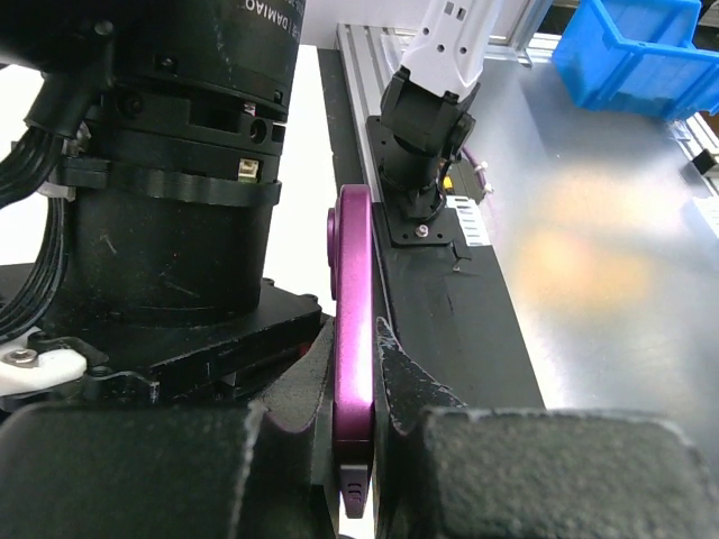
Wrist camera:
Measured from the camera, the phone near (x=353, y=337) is 9.3 centimeters away.
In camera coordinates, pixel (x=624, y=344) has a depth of 46.8 centimeters.
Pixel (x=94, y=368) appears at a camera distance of 8.5 centimeters.
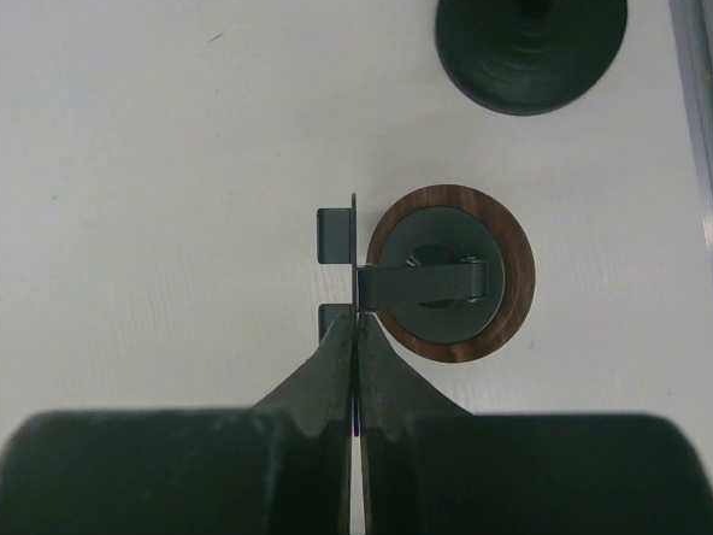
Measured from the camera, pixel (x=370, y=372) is 9.6 centimeters away.
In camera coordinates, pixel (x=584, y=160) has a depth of 28.3 centimeters.
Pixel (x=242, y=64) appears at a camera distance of 31.2 centimeters.
